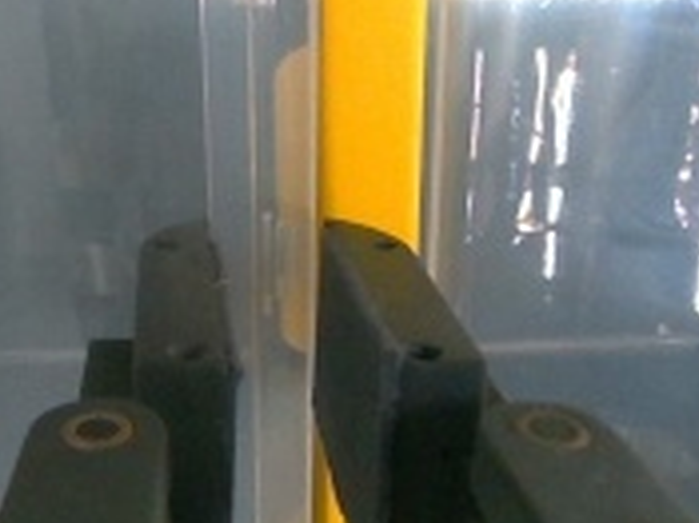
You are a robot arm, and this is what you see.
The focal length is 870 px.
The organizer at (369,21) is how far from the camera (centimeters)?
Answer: 8.0 centimeters
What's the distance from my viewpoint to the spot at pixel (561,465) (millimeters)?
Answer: 72 millimeters
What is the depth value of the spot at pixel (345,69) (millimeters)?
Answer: 82 millimeters
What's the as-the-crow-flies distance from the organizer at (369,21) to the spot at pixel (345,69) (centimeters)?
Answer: 0.5 centimeters
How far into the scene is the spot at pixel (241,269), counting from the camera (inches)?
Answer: 3.4 inches
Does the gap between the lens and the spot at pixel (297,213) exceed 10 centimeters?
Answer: no
